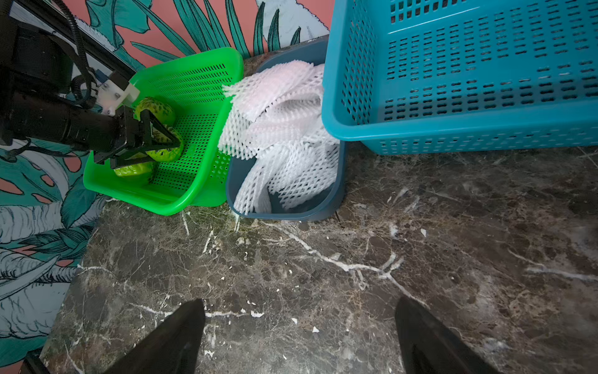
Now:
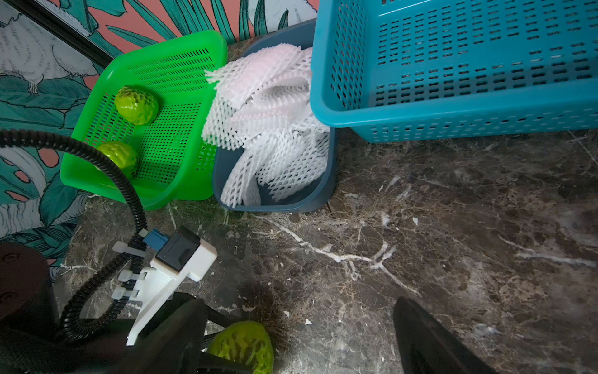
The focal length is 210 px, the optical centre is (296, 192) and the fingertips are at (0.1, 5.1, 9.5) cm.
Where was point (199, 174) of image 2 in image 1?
[214, 182]
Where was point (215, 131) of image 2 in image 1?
[230, 141]
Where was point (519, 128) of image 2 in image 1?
[528, 143]
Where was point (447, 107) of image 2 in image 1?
[455, 122]
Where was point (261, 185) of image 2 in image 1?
[272, 194]
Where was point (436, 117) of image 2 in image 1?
[444, 132]
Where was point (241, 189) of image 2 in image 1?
[253, 197]
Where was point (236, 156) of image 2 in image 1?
[249, 166]
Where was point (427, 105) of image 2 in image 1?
[435, 121]
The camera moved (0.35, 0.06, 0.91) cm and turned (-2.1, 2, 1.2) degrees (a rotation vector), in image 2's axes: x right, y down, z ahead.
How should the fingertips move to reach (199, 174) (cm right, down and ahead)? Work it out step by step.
Match in image 1: (214, 182)
Lens distortion: small
Without the rotation = (214, 182) rotated by (2.1, -2, -1.2) degrees = (205, 176)
Parallax in x = 205 − 199 = 6 px, too small to triangulate
Depth ≈ 30.0 cm
Right of the camera ≈ -13.8 cm
Down from the camera ≈ -2.4 cm
Offset = (right, down, depth) − fingertips = (-13.8, -2.4, 30.0) − (0.1, 5.1, 9.5) = (-13.9, -7.5, 20.5) cm
Is that point where the fingertips would close? no
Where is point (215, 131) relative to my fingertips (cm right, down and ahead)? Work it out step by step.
Match in image 1: (230, 141)
Lens distortion: small
Without the rotation = (230, 141) rotated by (2.1, -2, -1.2) degrees = (220, 134)
Parallax in x = 220 − 215 = 5 px, too small to triangulate
Depth ≈ 24.9 cm
Right of the camera ≈ -9.6 cm
Down from the camera ≈ -6.8 cm
Offset = (right, down, depth) − fingertips = (-9.6, -6.8, 24.9) − (0.1, 5.1, 9.5) = (-9.7, -11.9, 15.4) cm
Is that point where the fingertips would close? no
